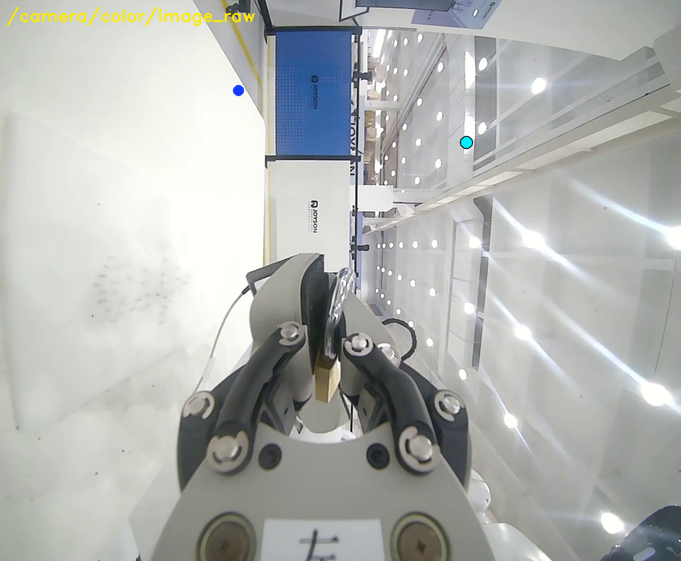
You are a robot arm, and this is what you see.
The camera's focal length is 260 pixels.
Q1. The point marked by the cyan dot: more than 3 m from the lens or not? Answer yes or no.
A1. yes

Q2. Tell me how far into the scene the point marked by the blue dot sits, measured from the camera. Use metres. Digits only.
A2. 0.47

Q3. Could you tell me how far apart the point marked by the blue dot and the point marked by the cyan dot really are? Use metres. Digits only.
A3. 7.30

